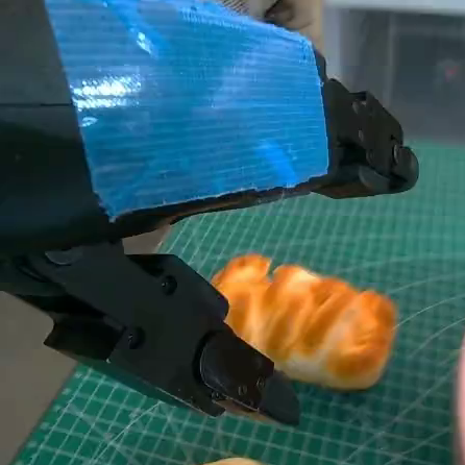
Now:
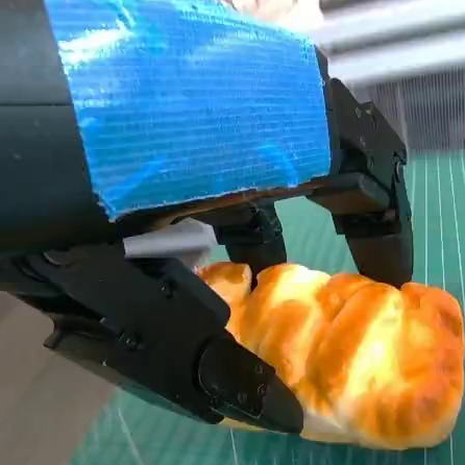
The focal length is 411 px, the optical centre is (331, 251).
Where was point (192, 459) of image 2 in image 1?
hidden
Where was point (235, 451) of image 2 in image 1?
hidden
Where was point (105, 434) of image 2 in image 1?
hidden
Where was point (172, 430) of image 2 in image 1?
hidden
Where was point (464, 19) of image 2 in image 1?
out of view
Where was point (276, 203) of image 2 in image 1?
hidden
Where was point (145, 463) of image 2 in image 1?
hidden
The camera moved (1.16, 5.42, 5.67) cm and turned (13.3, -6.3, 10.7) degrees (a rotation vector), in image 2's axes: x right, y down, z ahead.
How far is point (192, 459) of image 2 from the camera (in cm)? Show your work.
In image 1: hidden, so can't triangulate
Depth ≈ 17.0 cm
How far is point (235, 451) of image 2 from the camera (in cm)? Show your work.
In image 1: hidden, so can't triangulate
Depth ≈ 16.9 cm
